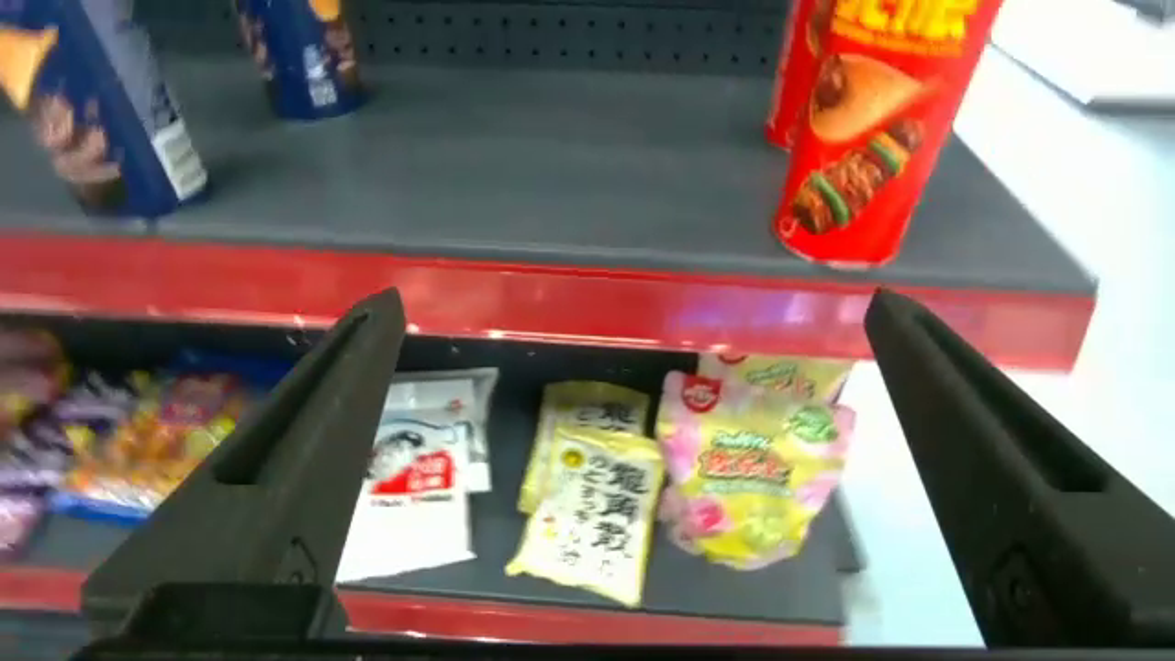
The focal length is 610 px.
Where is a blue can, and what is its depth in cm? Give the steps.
Position in the image: (296, 35)
Endpoints: (258, 64), (352, 42)
Size in pixels = √((352 - 258)² + (64 - 42)²) = 97 px
Real size ≈ 6.5 cm
Distance from the camera = focal length · real size / size in pixels = 610 · 6.5 / 97 = 40.9 cm
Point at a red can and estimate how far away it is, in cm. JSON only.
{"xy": [904, 46], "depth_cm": 23.4}
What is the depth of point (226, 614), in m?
0.062
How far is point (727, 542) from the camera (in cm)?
61.4
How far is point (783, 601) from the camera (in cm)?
61.8
